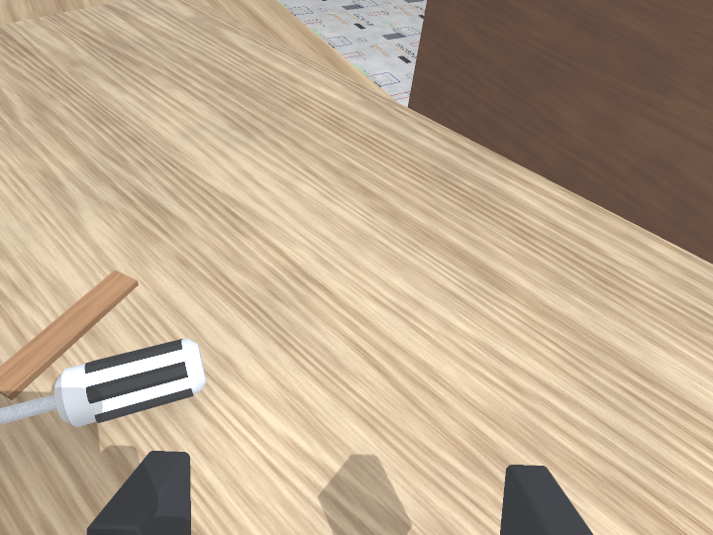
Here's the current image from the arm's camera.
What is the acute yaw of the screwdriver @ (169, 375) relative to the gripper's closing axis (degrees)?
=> 23
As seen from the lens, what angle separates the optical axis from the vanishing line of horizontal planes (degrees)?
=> 47
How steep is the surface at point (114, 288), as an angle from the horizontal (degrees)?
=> 0
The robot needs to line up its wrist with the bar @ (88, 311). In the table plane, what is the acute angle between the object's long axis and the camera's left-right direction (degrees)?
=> 65
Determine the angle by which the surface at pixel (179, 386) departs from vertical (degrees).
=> 22
